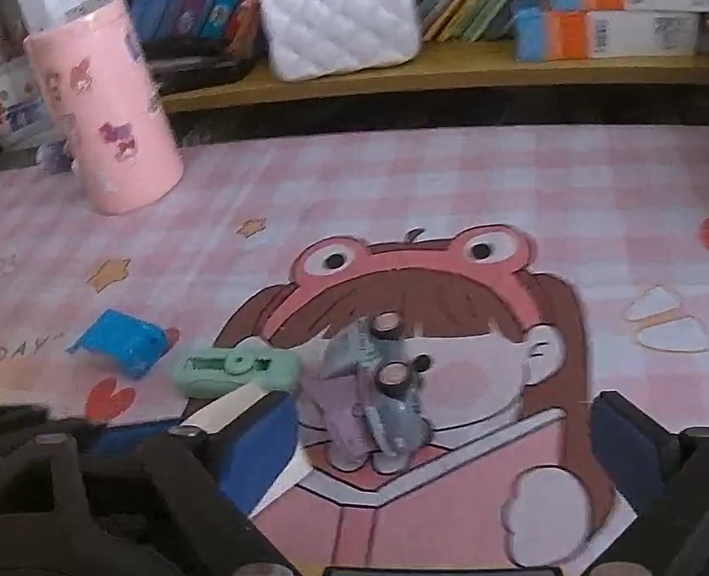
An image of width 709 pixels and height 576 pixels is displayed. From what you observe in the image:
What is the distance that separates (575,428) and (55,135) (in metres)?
0.702

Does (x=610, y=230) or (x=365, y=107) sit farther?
(x=365, y=107)

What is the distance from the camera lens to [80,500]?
0.070m

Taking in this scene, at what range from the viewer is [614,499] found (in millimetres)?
210

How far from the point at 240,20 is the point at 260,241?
26.9 cm

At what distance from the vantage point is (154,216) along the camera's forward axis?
459mm

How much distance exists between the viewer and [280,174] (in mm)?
463

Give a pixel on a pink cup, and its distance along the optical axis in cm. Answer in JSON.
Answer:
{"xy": [104, 116], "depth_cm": 42.5}

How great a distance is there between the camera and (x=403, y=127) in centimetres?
50.4

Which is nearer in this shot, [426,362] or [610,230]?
[426,362]

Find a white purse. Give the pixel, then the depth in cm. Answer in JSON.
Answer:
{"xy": [341, 18], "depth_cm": 45.5}

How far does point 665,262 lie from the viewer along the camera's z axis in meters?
0.299

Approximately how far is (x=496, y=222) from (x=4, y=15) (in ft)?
3.046

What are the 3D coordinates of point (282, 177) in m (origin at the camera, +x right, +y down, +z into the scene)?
(-0.056, -0.084, 0.459)

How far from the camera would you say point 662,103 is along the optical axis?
0.426 metres

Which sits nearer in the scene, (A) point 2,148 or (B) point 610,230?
(B) point 610,230

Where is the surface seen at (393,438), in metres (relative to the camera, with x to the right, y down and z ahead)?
(0.014, 0.058, 0.231)

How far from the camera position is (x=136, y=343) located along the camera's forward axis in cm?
31.8

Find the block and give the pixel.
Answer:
(240, 373)

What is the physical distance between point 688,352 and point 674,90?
270 mm

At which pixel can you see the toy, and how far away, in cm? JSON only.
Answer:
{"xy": [373, 401], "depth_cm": 22.9}
